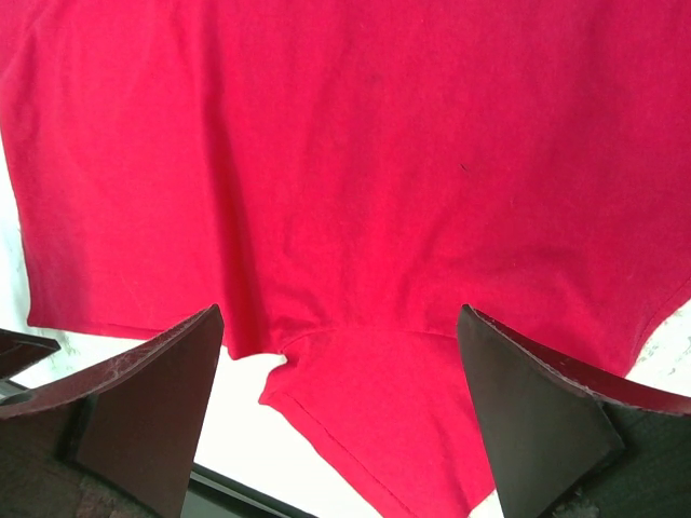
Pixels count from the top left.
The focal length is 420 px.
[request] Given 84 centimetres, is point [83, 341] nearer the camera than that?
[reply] Yes.
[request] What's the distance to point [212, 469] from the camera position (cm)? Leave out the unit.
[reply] 38.8
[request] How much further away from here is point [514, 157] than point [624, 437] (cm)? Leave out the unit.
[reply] 16.5
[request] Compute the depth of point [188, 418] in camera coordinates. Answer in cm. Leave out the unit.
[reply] 11.7
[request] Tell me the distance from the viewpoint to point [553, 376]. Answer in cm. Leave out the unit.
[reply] 8.5
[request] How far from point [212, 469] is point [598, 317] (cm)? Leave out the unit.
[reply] 34.7
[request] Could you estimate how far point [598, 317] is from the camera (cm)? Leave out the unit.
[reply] 22.2
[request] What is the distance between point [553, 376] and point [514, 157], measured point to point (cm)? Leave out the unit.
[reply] 16.9
